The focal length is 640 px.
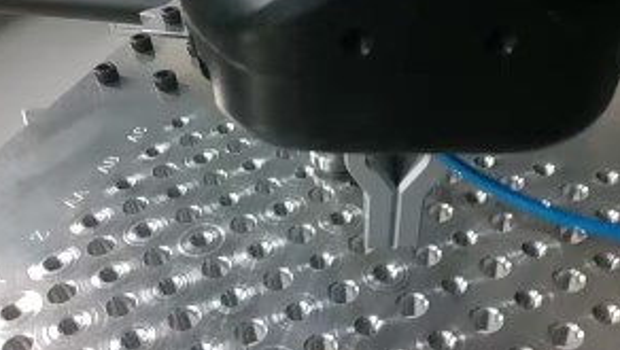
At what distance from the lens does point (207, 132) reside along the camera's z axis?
256 millimetres

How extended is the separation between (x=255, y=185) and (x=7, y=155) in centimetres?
10.2

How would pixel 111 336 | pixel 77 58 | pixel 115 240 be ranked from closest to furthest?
pixel 111 336
pixel 115 240
pixel 77 58

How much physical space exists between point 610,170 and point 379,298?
9.6 cm

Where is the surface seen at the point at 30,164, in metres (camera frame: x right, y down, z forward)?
(-0.105, -0.004, 0.251)

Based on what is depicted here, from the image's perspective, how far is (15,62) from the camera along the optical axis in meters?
1.840

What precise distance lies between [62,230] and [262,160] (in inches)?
2.81

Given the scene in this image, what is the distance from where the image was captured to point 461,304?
0.176m

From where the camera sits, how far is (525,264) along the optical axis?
0.185m

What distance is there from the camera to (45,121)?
0.899 feet

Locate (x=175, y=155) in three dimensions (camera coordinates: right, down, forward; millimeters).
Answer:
(-51, -7, 246)

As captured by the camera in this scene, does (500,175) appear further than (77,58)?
No

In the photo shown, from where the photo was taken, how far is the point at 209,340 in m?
0.175

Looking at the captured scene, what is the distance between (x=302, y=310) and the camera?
0.181m

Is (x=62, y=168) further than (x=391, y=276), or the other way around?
(x=62, y=168)

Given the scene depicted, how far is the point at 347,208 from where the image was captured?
8.37 inches

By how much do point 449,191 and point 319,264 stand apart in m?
0.053

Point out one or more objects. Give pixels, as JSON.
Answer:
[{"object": "cable", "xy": [576, 221]}]
